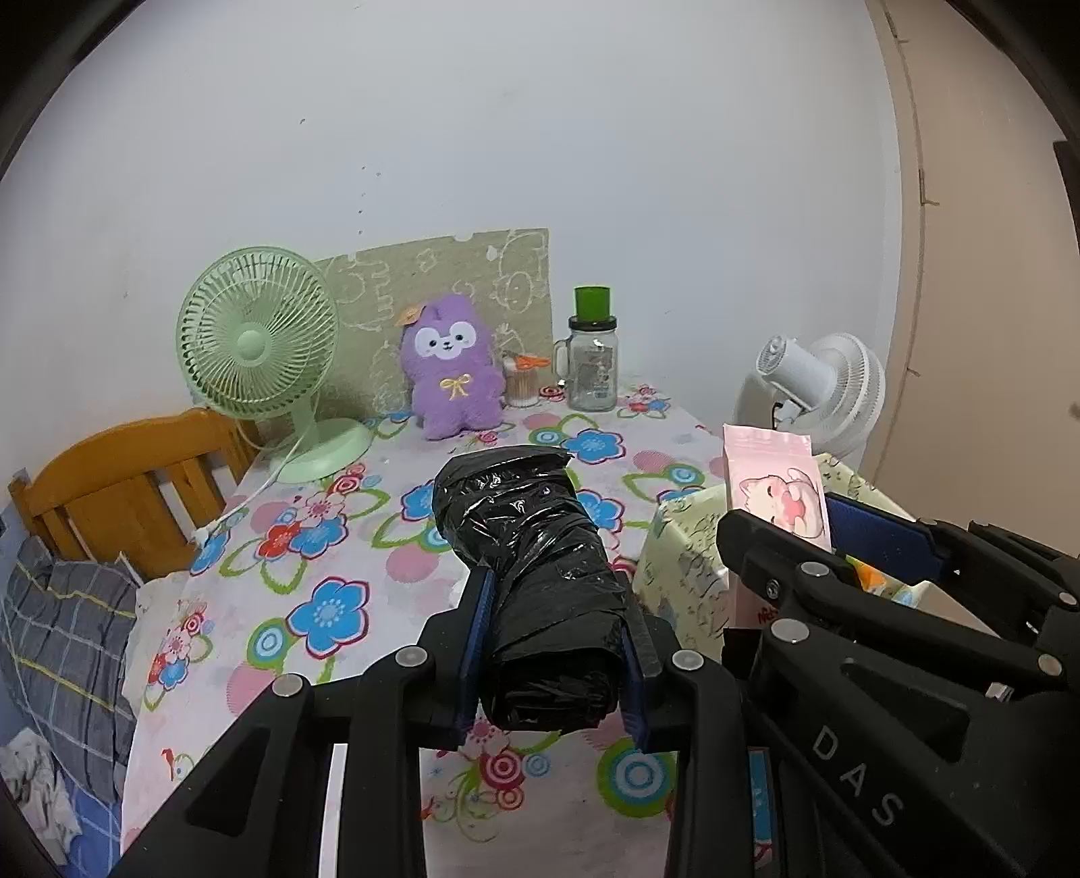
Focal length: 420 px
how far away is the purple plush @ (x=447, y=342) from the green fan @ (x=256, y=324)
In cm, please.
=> Roughly 27.6 cm.
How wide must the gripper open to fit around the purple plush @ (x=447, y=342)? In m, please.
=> It measures about 0.124 m.
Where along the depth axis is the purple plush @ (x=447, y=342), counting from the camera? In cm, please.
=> 56.5 cm, roughly.
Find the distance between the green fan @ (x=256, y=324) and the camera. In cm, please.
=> Its depth is about 35.5 cm.
